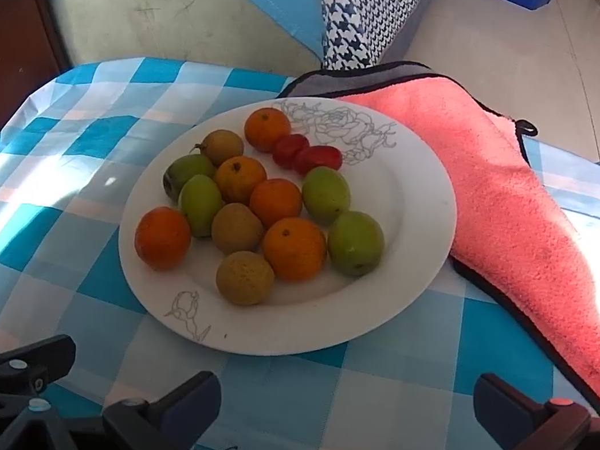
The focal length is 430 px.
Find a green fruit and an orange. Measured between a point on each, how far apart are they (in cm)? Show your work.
Green fruit: pixel (357, 237), depth ≈ 21.1 cm
Orange: pixel (293, 247), depth ≈ 20.6 cm
Difference in the image plane ≈ 3.1 cm
Depth difference = 21.1 − 20.6 = 0.5 cm
Total distance = √(difference in the image plane² + depth difference²) = √(3.1² + 0.5²) = 3.1 cm
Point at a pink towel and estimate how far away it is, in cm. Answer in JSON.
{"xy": [513, 234], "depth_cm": 22.3}
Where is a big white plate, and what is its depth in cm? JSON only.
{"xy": [398, 182], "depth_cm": 26.0}
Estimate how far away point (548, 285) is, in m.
0.206
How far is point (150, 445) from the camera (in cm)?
7.0
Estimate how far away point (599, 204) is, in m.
0.279
